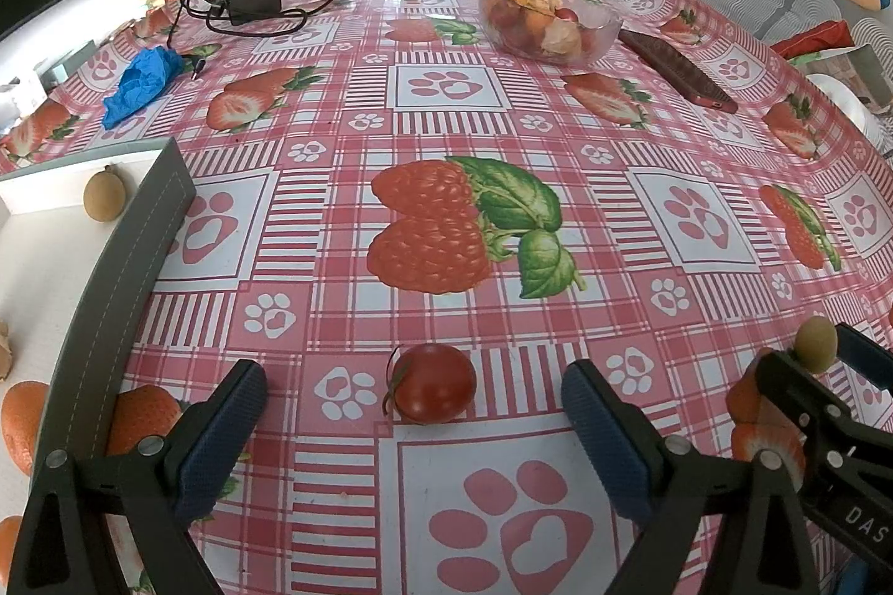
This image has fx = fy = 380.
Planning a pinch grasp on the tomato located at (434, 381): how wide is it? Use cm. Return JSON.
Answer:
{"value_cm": 2.3}
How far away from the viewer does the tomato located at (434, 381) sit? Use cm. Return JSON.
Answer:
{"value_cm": 9.9}
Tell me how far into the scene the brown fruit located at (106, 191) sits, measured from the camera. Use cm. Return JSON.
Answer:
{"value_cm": 14.6}
